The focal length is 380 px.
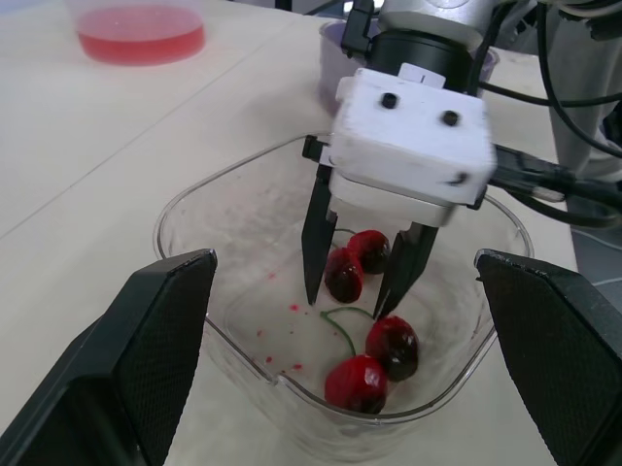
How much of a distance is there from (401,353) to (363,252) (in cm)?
7.6

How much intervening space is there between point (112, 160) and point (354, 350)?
26.6 centimetres

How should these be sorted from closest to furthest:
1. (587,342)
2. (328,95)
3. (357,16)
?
1. (587,342)
2. (357,16)
3. (328,95)

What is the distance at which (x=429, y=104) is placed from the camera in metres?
0.119

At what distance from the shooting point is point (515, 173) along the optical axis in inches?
5.34

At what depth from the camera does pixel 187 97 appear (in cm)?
42.5

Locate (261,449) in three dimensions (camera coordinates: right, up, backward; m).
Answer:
(-0.023, -0.100, -0.176)

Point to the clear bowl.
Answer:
[224,174]

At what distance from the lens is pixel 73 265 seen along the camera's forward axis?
0.813 feet

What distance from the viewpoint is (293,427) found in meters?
0.183

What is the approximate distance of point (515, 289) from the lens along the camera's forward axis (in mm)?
83

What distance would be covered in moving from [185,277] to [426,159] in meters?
0.072

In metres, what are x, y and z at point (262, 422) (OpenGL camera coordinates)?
(-0.024, -0.092, -0.185)

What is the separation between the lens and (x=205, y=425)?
18.2 cm

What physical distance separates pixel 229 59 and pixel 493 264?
1.663 ft

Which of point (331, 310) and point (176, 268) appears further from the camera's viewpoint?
point (331, 310)

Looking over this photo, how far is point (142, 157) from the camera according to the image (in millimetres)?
338

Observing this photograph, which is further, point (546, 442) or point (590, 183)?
point (590, 183)
